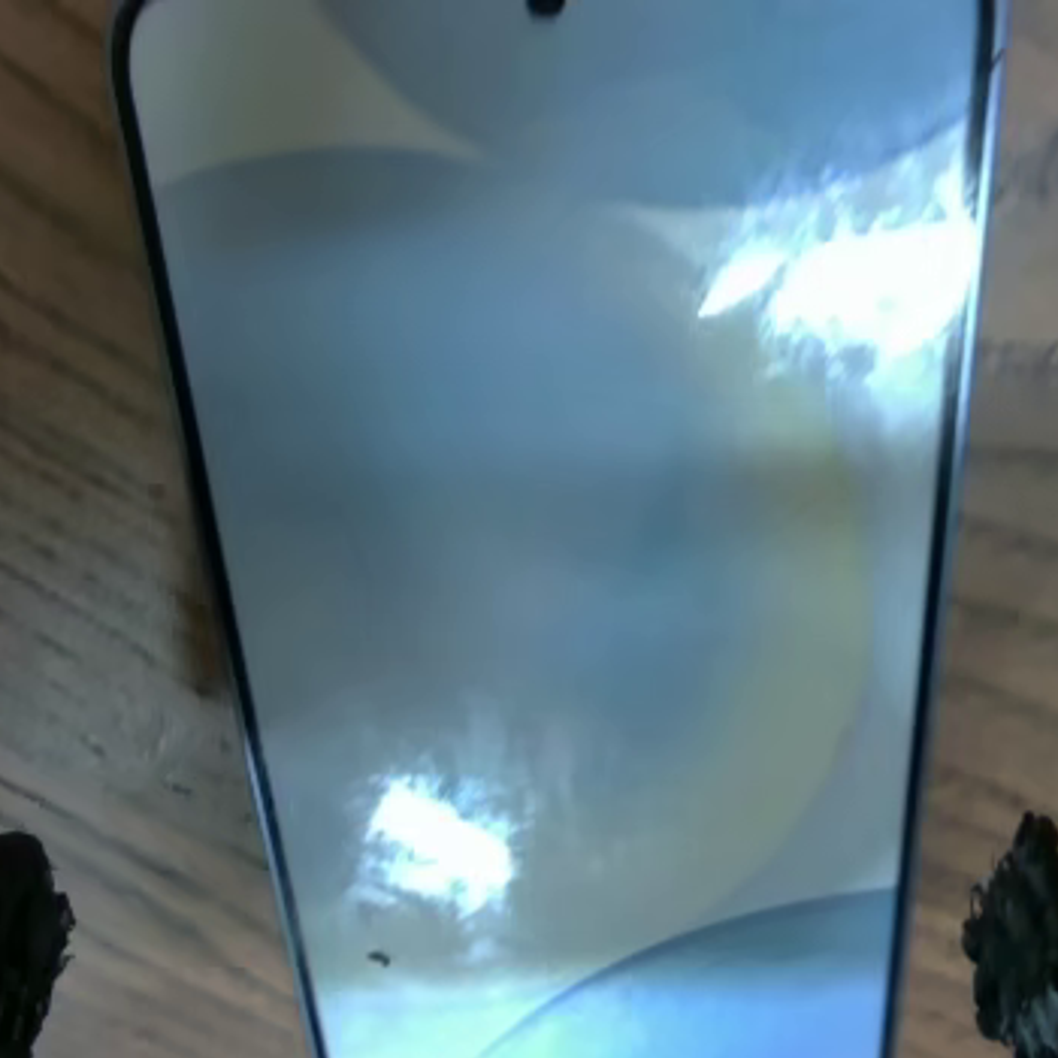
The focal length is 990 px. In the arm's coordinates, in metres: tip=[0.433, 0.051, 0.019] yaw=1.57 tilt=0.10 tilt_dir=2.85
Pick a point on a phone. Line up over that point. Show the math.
Phone: pixel (566, 240)
Spot straight below the gripper: (526, 786)
Gap right in the image ~ 0.003 m
Gap up in the image ~ 0.060 m
Image right, in the arm's axes = (cos(yaw), sin(yaw)) = (cos(1.57), sin(1.57)) = (0.001, 1.000)
Image up, in the arm's axes = (-sin(yaw), cos(yaw)) = (-1.000, 0.001)
Move = gap right * image right + gap up * image up = 0.003 * (0.001, 1.000) + 0.060 * (-1.000, 0.001) = (-0.060, 0.003) m
New position = tip + move = (0.433, 0.051) + (-0.060, 0.003) = (0.373, 0.054) m
Distance to move = sqrt((-0.060)**2 + 0.003**2) = 0.060 m
Lined up before moving (within 0.02 m)? 0.060 >= 0.02, so no
